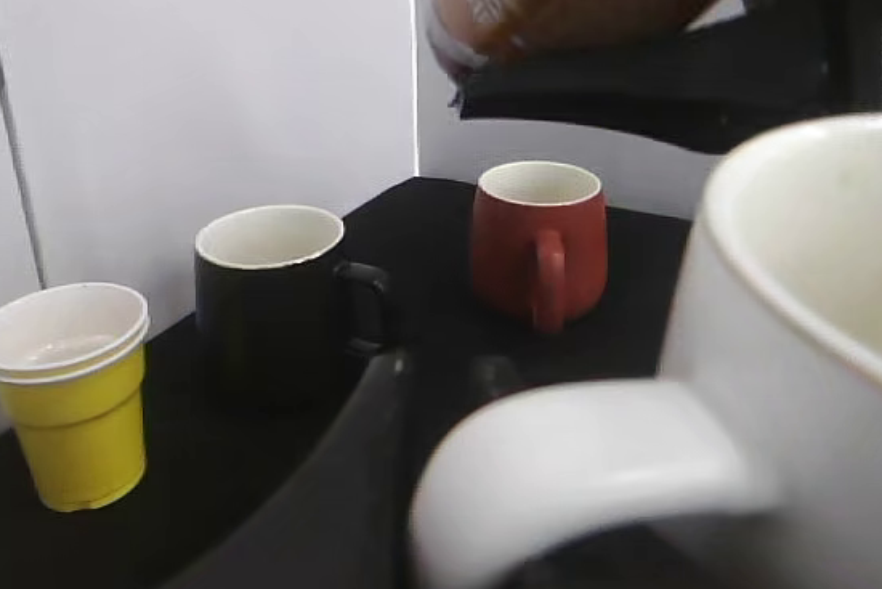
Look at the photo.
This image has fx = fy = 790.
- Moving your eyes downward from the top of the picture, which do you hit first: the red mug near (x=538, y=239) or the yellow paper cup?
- The red mug
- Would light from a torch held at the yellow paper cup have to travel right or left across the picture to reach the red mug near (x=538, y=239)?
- Right
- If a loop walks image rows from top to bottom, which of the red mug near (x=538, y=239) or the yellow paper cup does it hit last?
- The yellow paper cup
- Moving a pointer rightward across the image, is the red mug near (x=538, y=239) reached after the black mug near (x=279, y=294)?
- Yes
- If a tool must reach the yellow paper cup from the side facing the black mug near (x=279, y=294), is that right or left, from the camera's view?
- Right
